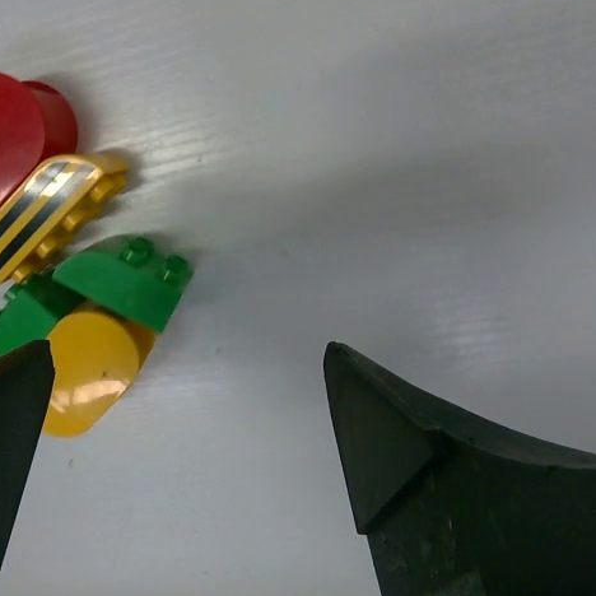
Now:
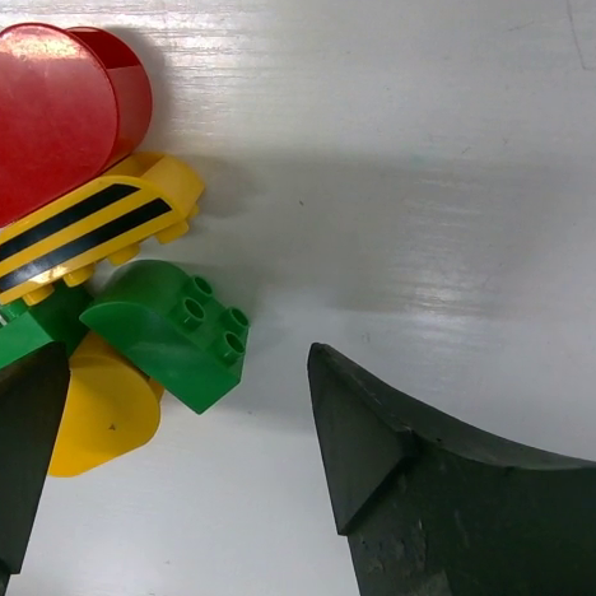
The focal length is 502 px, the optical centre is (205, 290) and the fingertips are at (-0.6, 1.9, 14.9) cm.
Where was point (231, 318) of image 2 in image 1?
[172, 259]
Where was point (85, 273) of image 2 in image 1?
[52, 239]
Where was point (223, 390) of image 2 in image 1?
[171, 305]
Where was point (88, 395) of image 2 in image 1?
[76, 346]
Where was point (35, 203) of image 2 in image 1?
[3, 194]
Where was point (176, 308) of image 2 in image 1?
[124, 252]
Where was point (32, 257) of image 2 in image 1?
[11, 238]
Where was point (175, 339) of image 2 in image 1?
[127, 273]
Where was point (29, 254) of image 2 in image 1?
[9, 235]
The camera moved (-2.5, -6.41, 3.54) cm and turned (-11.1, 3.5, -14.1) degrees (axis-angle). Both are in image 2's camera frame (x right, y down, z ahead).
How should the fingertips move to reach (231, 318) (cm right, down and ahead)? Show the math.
In image 1: (172, 259)
Lens distortion: small
Corrected for the turn = (172, 259) rotated by (11.1, -3.5, 14.1) degrees = (161, 148)
Shift in y = 148 - 318 = -170 px
Pixels from centre = 148 - 290 = -142 px
Depth = (focal length * move down - pixels from centre * move ahead) / shift = (502 * (-6.41) - (-142) * 3.54) / (-170) = (-3217.82 - (-502.68)) / (-170) = -2715.14 / (-170) = 16.0 cm
Right of the camera = (x - centre x) * depth / focal length = (231 - 205) * 16.0 / 502 = 0.8 cm
Down from the camera = (y - centre y) * depth / focal length = (318 - 290) * 16.0 / 502 = 0.9 cm
From the fingertips = (right, down, depth) - fingertips = (0.8, 0.9, 16.0) - (-0.6, 1.9, 14.9) = (1.4, -1.0, 1.1) cm
If I closed now, would that point be between the fingertips? maybe
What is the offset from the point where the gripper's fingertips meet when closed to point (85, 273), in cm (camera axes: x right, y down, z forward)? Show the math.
In image 1: (52, 239)
Lens distortion: small
Corrected for the turn = (52, 239) rotated by (11.1, -3.5, 14.1) degrees = (41, 93)
Shift in y = 93 - 273 = -180 px
Pixels from centre = 93 - 290 = -197 px
Depth = (focal length * move down - pixels from centre * move ahead) / shift = (502 * (-6.41) - (-197) * 3.54) / (-180) = (-3217.82 - (-697.38)) / (-180) = -2520.44 / (-180) = 14.0 cm
Right of the camera = (x - centre x) * depth / focal length = (85 - 205) * 14.0 / 502 = -3.3 cm
Down from the camera = (y - centre y) * depth / focal length = (273 - 290) * 14.0 / 502 = -0.5 cm
From the fingertips = (right, down, depth) - fingertips = (-3.3, -0.5, 14.0) - (-0.6, 1.9, 14.9) = (-2.7, -2.4, -0.9) cm
If I closed now, would that point be between the fingertips? no
